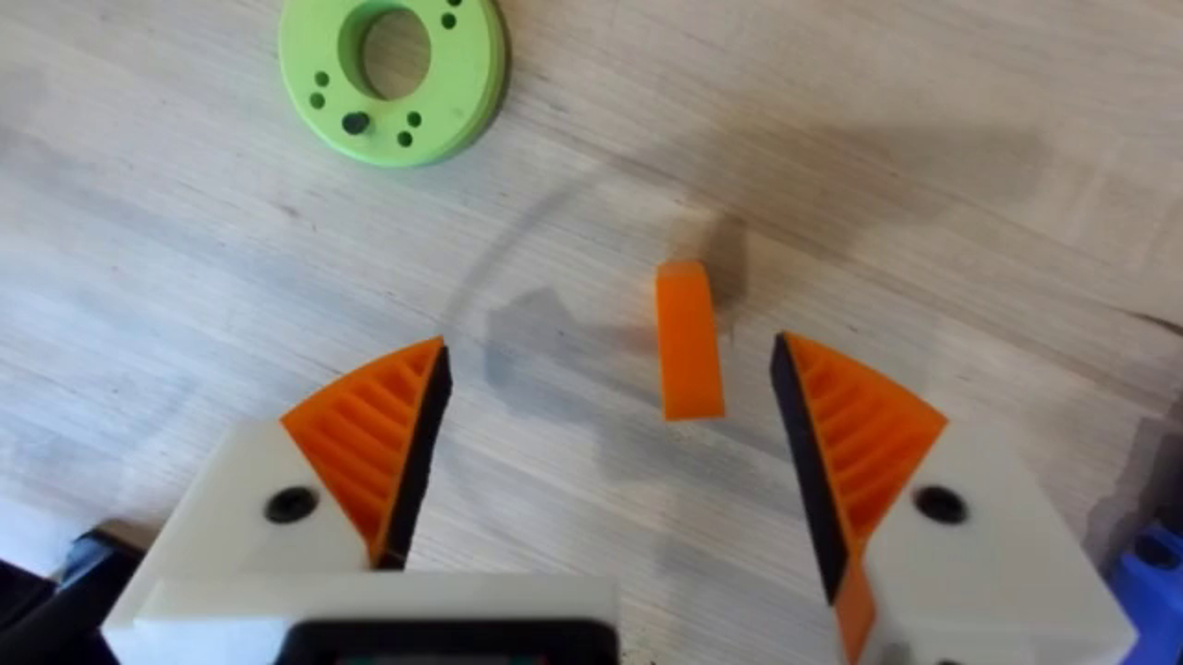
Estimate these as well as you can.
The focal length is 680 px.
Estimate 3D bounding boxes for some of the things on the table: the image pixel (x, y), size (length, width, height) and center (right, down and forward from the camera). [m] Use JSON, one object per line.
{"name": "orange rectangular block", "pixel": [692, 383], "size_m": [0.042, 0.019, 0.089], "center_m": [0.034, -0.004, 0.250]}

